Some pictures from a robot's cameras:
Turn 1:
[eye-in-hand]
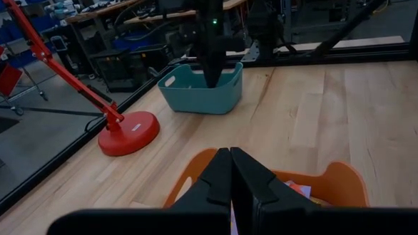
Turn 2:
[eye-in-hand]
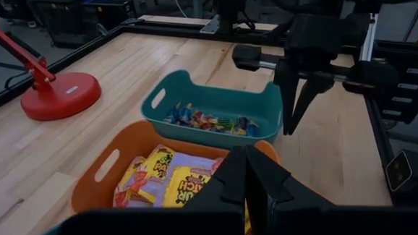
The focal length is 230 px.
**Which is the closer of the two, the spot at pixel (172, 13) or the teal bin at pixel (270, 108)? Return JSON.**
{"value": "teal bin at pixel (270, 108)"}

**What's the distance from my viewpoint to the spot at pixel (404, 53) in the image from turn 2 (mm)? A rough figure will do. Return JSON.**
{"value_mm": 571}

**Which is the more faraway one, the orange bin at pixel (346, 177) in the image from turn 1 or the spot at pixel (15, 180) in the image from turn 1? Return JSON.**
{"value": "spot at pixel (15, 180) in the image from turn 1"}

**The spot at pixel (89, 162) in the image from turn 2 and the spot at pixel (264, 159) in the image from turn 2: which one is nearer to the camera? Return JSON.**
{"value": "spot at pixel (264, 159) in the image from turn 2"}

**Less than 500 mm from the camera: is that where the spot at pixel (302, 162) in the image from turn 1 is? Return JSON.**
{"value": true}

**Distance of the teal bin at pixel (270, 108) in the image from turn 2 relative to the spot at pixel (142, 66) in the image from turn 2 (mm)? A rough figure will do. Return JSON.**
{"value_mm": 369}

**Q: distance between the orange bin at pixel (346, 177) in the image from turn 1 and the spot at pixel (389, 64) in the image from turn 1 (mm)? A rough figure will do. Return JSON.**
{"value_mm": 475}

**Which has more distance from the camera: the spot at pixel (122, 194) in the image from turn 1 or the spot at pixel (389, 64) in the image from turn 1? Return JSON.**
{"value": "spot at pixel (389, 64) in the image from turn 1"}

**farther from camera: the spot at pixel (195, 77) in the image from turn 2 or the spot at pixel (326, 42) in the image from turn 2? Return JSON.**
{"value": "spot at pixel (195, 77) in the image from turn 2"}

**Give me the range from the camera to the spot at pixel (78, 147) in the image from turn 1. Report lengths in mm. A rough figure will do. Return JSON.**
{"value_mm": 565}

